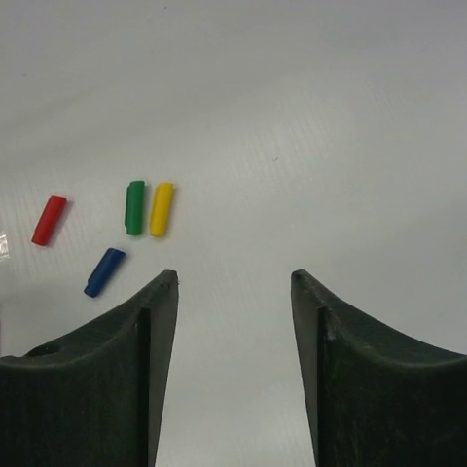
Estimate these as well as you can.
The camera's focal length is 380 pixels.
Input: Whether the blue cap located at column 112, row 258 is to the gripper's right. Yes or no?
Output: no
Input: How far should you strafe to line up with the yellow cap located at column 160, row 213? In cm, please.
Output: Looks like 5.7 centimeters left.
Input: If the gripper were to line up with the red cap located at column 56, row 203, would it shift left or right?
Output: Confirmed: left.
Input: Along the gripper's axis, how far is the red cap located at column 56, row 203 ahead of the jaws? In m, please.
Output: Close to 0.126 meters.
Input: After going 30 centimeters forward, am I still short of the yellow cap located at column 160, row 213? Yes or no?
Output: no
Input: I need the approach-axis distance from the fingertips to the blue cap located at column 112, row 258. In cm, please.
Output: Close to 8.8 centimeters.
